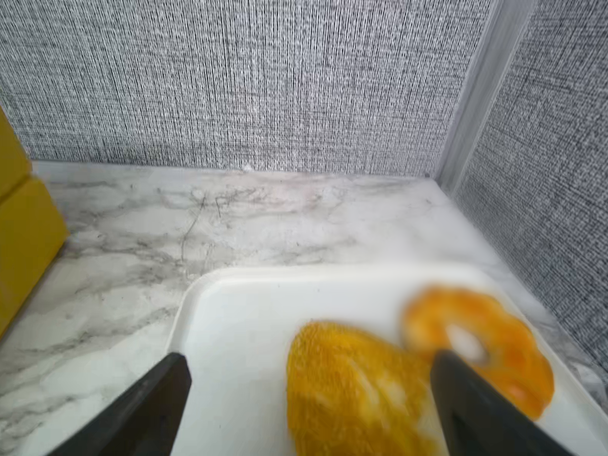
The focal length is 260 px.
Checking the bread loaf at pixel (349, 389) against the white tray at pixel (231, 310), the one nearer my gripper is the bread loaf.
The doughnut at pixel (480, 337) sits 18.9 cm from the gripper's fingertips.
